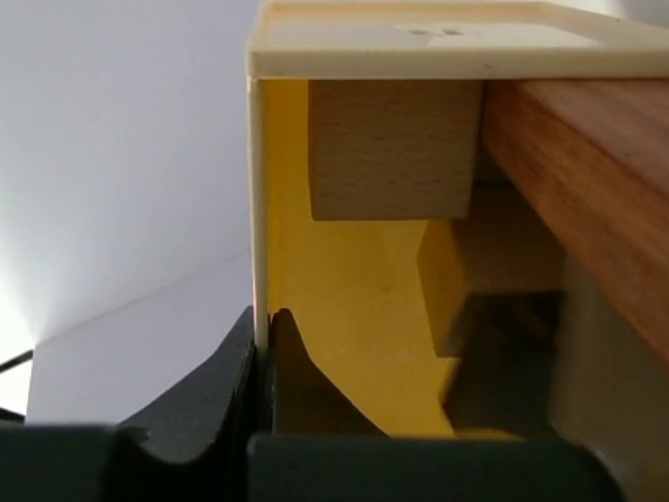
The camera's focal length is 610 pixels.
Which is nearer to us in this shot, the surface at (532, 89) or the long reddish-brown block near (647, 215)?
The long reddish-brown block near (647, 215).

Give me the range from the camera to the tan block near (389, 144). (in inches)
Around 5 inches.

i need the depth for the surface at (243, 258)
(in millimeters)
Around 867 millimeters.

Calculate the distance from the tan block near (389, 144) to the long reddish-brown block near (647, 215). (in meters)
Around 0.06 meters.

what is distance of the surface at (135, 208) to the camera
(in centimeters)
Around 72 centimeters.

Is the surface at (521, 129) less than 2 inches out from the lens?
No.

